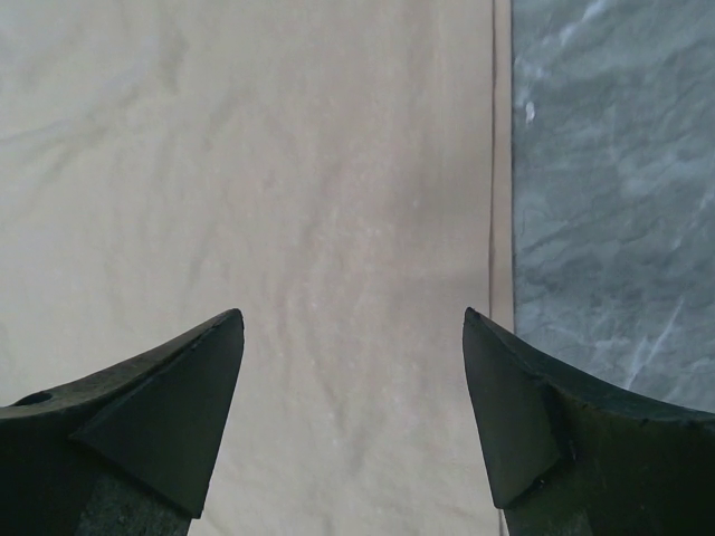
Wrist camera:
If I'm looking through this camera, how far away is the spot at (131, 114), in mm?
Estimated at 257 mm.
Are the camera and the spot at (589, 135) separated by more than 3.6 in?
yes
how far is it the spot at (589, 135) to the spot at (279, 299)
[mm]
Around 172 mm.
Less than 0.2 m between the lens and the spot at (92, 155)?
no
